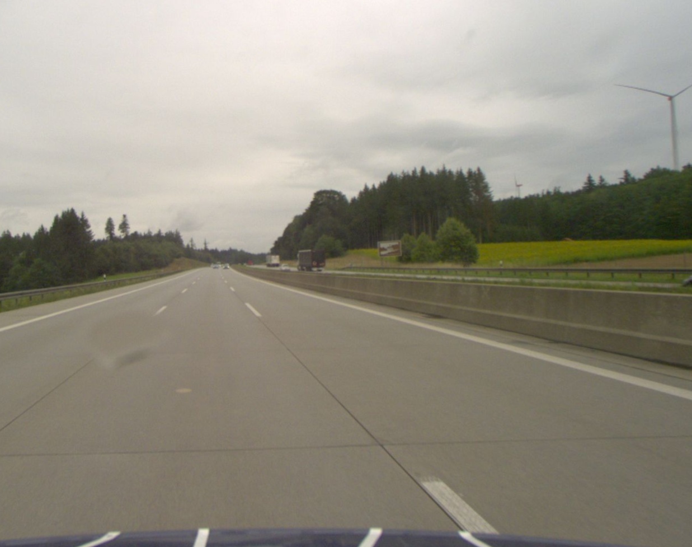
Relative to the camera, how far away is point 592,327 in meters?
10.2

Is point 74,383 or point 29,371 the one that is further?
point 29,371

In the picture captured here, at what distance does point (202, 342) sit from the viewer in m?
10.8

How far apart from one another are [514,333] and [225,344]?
20.2ft

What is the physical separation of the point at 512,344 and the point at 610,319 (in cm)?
188

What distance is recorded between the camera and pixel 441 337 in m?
12.1

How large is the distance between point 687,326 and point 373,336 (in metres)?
5.37

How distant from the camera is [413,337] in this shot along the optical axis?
12066 mm

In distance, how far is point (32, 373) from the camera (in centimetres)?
753

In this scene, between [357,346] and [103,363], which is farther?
[357,346]

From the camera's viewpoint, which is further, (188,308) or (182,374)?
(188,308)

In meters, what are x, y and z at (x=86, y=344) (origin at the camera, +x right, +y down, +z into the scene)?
(-5.93, 1.65, 10.54)

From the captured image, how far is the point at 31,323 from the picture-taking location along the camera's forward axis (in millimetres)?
14740

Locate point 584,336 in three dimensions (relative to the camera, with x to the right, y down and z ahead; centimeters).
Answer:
(385, 109, 1028)

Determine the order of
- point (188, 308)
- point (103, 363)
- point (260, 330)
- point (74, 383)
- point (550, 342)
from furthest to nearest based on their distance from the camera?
point (188, 308), point (260, 330), point (550, 342), point (103, 363), point (74, 383)

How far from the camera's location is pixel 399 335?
12.3 metres

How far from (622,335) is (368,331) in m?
5.07

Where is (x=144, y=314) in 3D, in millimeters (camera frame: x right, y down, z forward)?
(-7379, 1521, 17405)

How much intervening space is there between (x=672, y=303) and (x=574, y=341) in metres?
1.52

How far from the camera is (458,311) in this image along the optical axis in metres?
14.6

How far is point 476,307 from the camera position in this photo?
45.5ft

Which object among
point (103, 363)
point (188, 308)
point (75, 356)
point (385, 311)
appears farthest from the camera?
point (188, 308)

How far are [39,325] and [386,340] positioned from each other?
10889 mm
